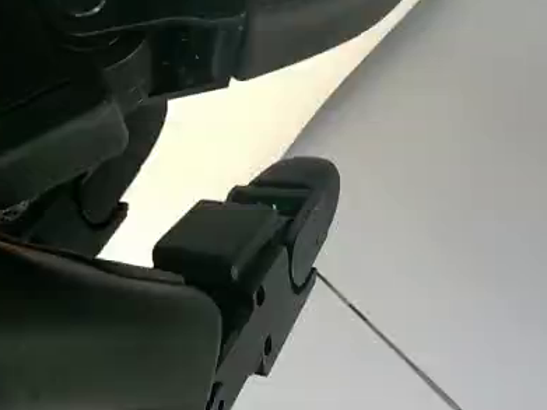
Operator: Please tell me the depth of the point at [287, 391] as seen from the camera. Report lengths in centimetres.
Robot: 61 cm
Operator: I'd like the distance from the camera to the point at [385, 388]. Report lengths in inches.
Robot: 23 in
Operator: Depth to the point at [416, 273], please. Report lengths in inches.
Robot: 24 in
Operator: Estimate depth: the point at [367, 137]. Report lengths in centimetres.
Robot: 66 cm
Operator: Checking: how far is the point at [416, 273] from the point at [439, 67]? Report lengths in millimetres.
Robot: 247 mm
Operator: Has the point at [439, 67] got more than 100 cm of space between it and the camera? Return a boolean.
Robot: false
